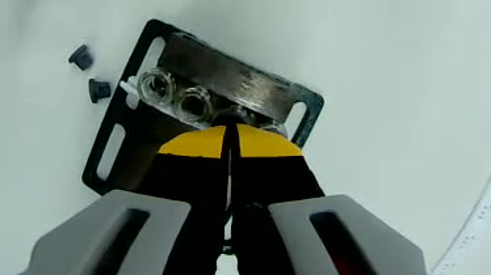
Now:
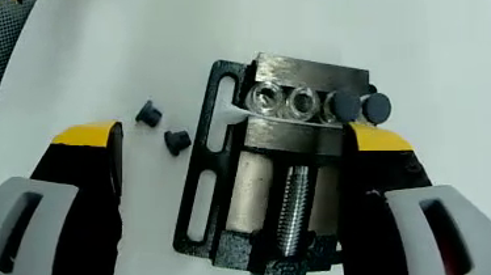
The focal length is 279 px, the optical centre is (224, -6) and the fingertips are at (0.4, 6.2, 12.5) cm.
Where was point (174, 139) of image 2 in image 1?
[94, 89]
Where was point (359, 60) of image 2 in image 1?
[320, 72]
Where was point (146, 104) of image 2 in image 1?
[79, 48]
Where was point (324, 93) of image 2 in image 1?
[228, 102]
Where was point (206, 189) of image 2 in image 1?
[117, 140]
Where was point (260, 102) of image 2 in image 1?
[153, 91]
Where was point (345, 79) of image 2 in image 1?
[266, 93]
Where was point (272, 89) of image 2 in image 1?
[165, 84]
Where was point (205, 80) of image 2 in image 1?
[136, 38]
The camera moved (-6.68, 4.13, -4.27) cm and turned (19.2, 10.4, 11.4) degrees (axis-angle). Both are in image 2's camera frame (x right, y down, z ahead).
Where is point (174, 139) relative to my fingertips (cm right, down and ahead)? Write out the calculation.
Match in image 1: (94, 89)
Lens distortion: too large to triangulate
Depth by eye ≈ 16.6 cm
Right of the camera ≈ -3.3 cm
Down from the camera ≈ 9.8 cm
Offset = (right, down, depth) - fingertips = (-3.3, 9.8, 16.6) - (0.4, 6.2, 12.5) = (-3.7, 3.6, 4.1) cm
Would closing now pinch that exact spot? no
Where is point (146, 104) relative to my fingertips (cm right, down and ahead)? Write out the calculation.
Match in image 1: (79, 48)
Lens distortion: too large to triangulate
Depth by eye ≈ 17.8 cm
Right of the camera ≈ -5.4 cm
Down from the camera ≈ 7.7 cm
Offset = (right, down, depth) - fingertips = (-5.4, 7.7, 17.8) - (0.4, 6.2, 12.5) = (-5.8, 1.5, 5.3) cm
Would closing now pinch that exact spot? no
